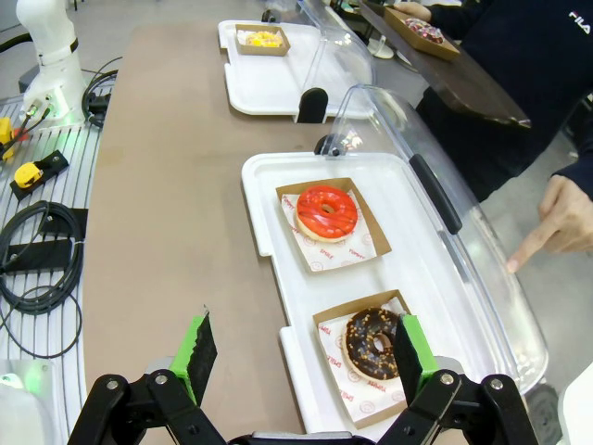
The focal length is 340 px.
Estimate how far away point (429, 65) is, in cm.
45.3
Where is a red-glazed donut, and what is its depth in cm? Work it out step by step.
Pixel: (326, 210)
Edge pixels: (296, 214), (357, 214)
Apparent size = 357 − 296 = 61 px
Actual size ≈ 8.9 cm
Depth = focal length × actual size / apparent size = 340 × 8.9 / 61 = 49.6 cm
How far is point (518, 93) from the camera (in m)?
0.508
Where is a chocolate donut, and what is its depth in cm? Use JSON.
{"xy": [372, 324], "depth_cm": 39.0}
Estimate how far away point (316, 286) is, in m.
0.437
